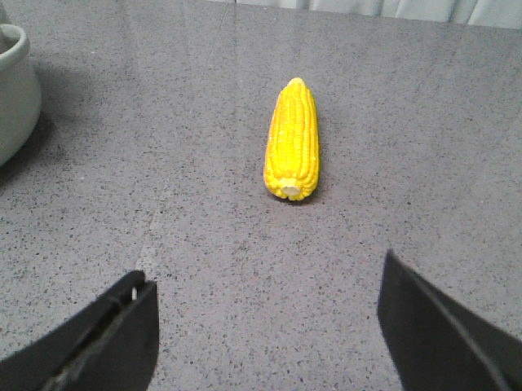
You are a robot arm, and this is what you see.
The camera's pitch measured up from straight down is 42 degrees.
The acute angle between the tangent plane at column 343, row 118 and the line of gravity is 90 degrees.
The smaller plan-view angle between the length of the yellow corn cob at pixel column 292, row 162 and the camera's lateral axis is 86 degrees.
